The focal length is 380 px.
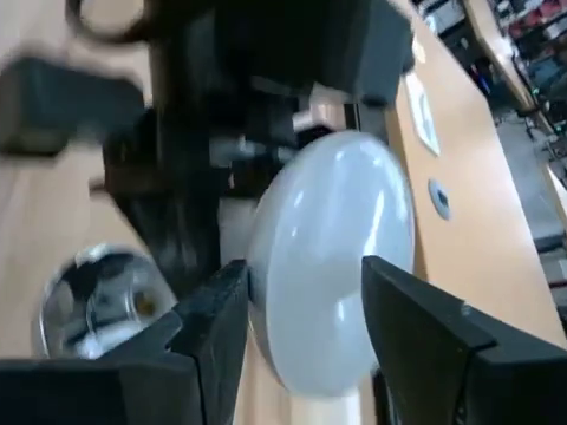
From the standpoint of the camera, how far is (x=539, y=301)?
0.914m

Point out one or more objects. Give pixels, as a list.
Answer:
- round globe (295, 344)

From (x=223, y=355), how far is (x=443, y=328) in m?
0.044

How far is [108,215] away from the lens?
31.5cm

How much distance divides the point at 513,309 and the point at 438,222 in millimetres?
291

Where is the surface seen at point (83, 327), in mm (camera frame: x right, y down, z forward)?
(-136, 78, 250)

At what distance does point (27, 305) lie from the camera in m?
0.250

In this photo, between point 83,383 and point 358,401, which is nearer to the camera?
point 83,383

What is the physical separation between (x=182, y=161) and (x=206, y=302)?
0.093 m

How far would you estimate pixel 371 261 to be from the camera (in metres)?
0.099

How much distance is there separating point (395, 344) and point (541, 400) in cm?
3.8

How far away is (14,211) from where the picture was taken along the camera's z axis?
0.265m

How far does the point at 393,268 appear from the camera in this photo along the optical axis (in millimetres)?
93

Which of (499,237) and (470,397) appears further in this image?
(499,237)

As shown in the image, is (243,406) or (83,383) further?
(243,406)

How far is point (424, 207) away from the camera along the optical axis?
2.033 ft

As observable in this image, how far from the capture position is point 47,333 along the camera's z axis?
0.242m

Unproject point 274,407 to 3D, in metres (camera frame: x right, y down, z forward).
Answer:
(-0.009, 0.186, 0.358)
